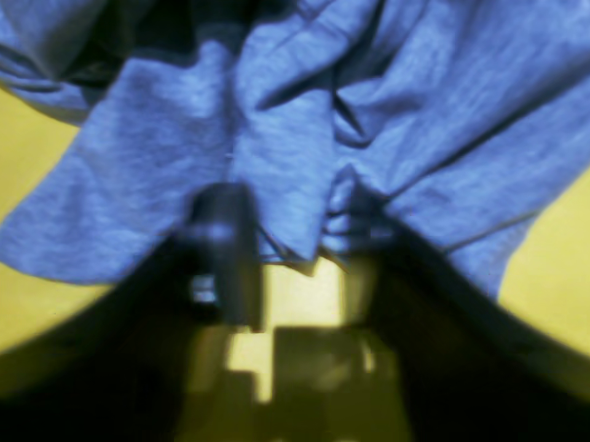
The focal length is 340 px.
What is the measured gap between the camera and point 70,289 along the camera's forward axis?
13.0 cm

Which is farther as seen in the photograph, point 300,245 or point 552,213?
point 552,213

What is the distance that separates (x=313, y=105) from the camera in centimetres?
10.6

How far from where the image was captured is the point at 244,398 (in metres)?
0.123

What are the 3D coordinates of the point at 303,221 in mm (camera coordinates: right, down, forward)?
(3, 0, 105)

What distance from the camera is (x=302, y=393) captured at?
0.125 m

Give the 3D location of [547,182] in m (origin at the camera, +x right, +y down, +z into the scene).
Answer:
(0.085, -0.013, 0.114)

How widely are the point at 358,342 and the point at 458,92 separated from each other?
96 millimetres

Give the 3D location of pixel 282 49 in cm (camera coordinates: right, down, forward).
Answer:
(-0.4, -5.3, 10.3)

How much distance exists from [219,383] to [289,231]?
0.214 ft

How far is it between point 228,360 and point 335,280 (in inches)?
2.00

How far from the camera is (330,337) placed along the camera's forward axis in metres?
0.130

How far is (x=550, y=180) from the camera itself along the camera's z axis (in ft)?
0.373

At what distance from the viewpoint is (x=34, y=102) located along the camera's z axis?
13.9 centimetres

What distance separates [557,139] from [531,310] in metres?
0.069

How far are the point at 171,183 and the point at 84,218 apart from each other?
0.038m

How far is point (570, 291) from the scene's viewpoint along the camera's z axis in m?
0.138

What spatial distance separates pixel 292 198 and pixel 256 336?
0.191ft

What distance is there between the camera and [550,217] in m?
0.146
